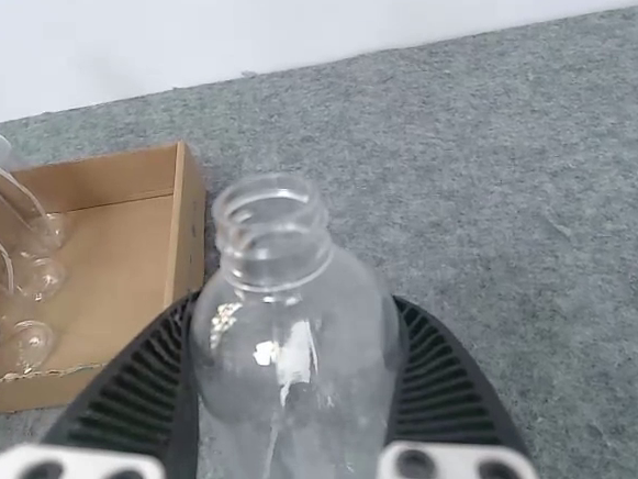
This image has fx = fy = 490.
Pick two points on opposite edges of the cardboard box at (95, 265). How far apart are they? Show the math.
Real span ≈ 17.7 cm
Endpoints: (42, 406), (139, 151)
Apparent span = √((139 - 42)² + (406 - 151)²) = 273 px
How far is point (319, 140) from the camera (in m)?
0.419
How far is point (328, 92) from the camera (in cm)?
45.6
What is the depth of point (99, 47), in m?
0.433
